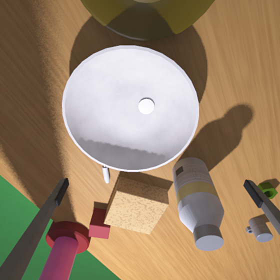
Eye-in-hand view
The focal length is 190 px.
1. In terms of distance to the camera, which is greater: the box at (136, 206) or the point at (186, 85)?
the box at (136, 206)
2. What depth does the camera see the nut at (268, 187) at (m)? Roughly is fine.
0.30 metres
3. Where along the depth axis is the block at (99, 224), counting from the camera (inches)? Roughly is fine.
13 inches
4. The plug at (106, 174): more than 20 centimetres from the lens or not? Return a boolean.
true
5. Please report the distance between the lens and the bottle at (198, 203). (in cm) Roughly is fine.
22 centimetres
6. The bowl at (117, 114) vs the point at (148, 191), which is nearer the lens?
the bowl at (117, 114)
